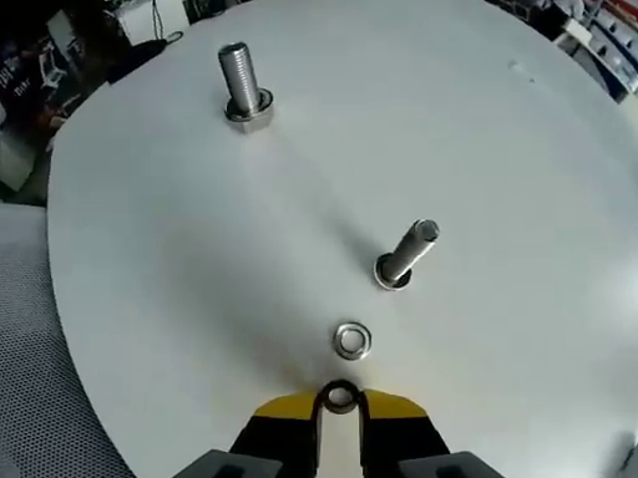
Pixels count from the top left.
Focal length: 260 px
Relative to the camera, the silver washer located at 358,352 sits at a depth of 4.8 inches.
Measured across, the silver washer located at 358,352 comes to 0.7 inches.
